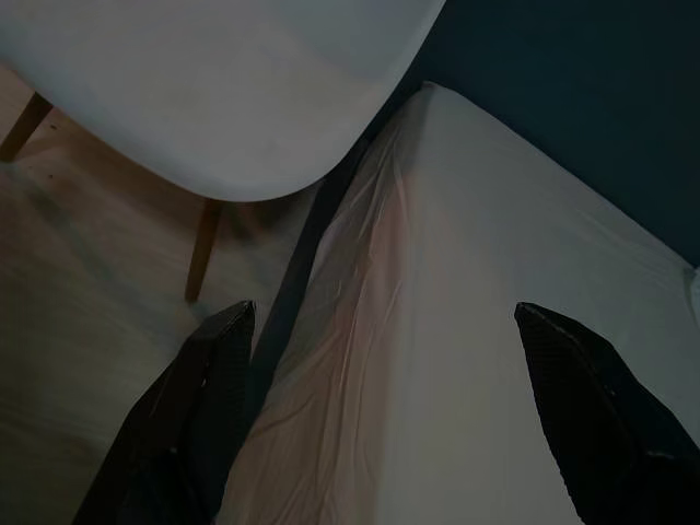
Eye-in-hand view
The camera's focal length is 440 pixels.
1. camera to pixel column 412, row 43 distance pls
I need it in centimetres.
around 57.1 centimetres
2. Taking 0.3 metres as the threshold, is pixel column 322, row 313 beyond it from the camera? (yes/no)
yes
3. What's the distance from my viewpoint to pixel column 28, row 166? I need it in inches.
around 29.4 inches
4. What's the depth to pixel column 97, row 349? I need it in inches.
around 28.6 inches
